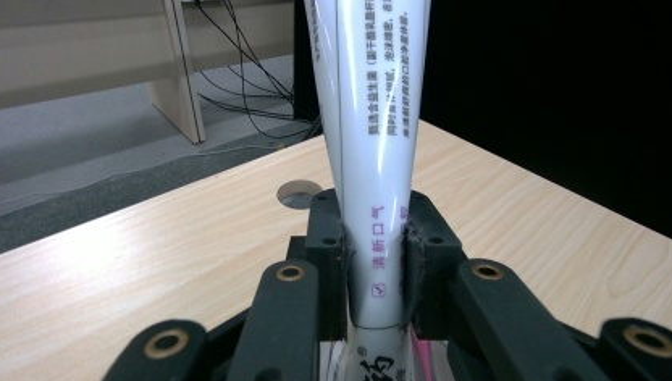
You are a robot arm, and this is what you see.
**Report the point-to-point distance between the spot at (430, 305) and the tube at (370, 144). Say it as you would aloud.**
four centimetres

